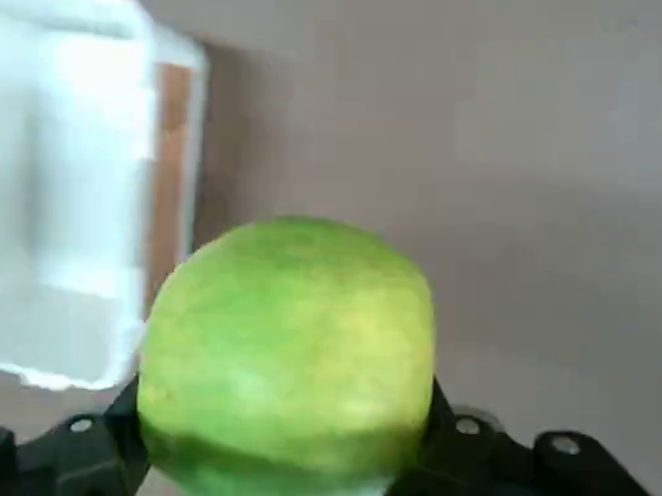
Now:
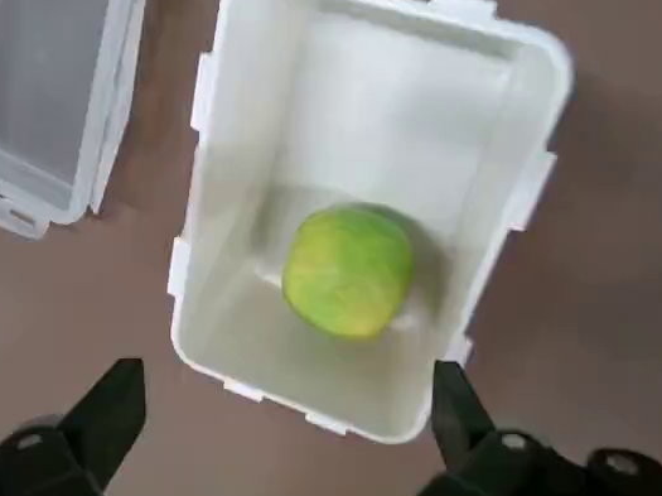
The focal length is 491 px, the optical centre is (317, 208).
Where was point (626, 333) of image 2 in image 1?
hidden
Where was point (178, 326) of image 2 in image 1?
out of view
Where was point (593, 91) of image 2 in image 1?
[274, 66]
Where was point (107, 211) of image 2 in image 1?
out of view
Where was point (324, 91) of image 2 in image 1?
[65, 96]
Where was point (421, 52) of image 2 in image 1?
[136, 51]
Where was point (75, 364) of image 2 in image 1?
out of view
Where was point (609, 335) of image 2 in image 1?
hidden
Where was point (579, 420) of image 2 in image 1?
hidden
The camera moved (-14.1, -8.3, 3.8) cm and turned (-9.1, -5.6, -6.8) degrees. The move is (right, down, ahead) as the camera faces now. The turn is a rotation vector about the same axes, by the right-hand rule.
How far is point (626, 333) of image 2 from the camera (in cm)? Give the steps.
In image 1: hidden, so can't triangulate
Depth ≈ 31.6 cm
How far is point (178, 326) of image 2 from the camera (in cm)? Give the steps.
In image 1: out of view, so can't triangulate
Depth ≈ 27.8 cm
